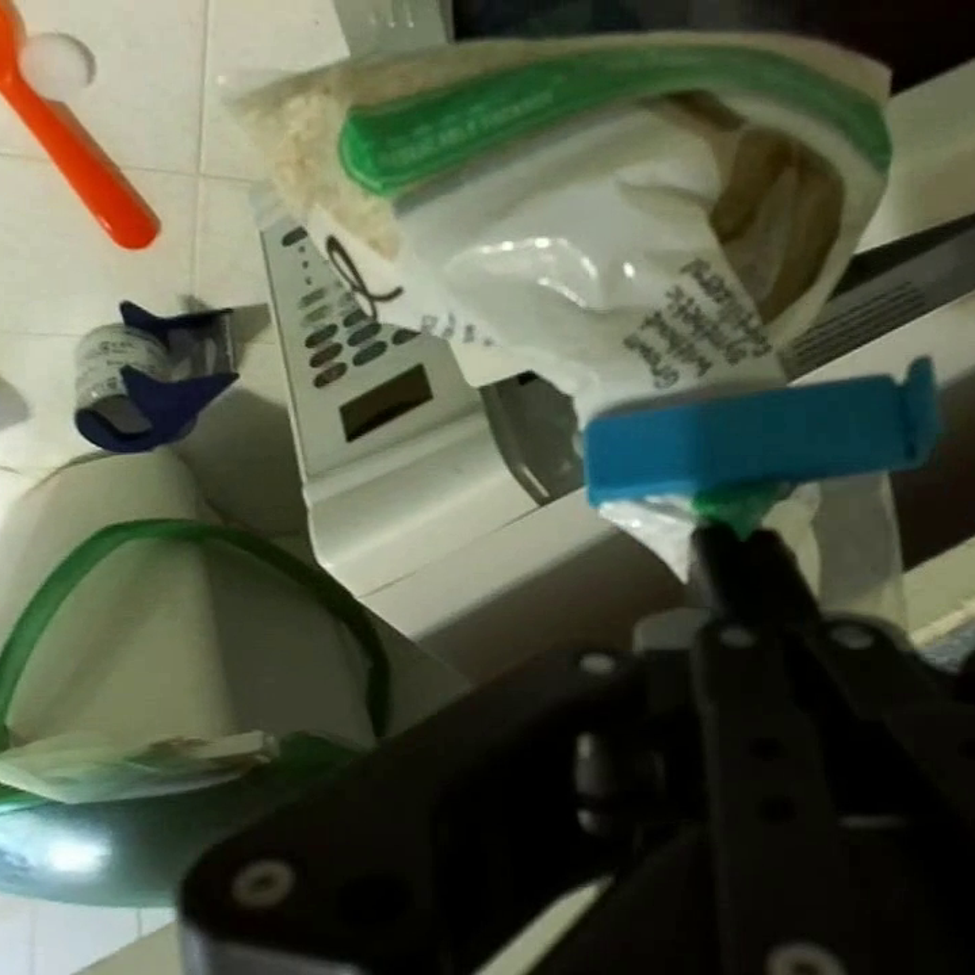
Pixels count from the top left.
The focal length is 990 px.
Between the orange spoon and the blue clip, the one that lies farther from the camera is the orange spoon.
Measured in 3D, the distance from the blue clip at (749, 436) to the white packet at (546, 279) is 3.9 centimetres.
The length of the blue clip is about 5.4 centimetres.
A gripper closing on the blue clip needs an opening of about 1.5 centimetres.
